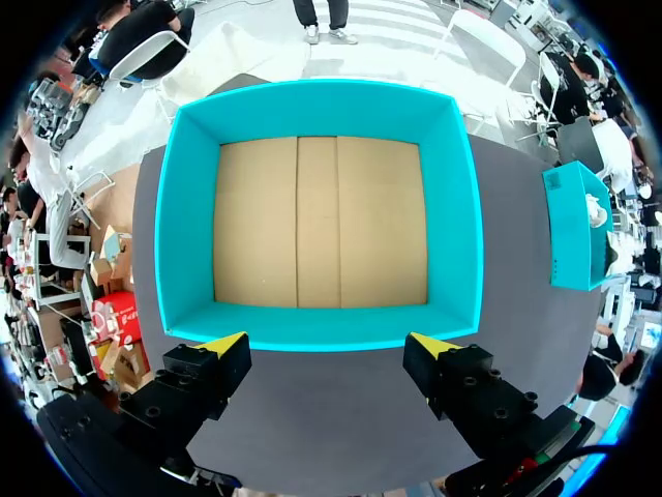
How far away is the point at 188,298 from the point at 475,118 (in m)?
0.651

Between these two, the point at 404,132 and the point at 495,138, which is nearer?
the point at 404,132

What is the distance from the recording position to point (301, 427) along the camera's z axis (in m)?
0.339

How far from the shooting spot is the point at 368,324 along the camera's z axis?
0.255m

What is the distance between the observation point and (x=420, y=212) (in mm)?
334

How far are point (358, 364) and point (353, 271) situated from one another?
164mm

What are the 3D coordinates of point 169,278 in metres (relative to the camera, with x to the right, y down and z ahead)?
(-0.195, 0.030, 0.214)

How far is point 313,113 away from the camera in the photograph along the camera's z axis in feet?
0.868

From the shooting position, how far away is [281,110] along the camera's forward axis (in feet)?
0.825

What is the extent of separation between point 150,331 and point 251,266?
30.7cm

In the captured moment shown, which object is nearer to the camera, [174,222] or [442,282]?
[174,222]

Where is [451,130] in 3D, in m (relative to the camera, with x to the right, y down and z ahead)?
(0.160, -0.160, 0.220)

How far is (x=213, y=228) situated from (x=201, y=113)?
190 mm

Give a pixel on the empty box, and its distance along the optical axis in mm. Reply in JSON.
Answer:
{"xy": [186, 207], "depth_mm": 253}

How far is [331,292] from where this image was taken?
332 mm

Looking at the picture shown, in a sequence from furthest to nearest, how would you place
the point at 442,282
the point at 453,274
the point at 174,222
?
the point at 442,282 → the point at 453,274 → the point at 174,222

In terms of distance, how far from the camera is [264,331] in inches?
8.99

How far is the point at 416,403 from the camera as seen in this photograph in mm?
341
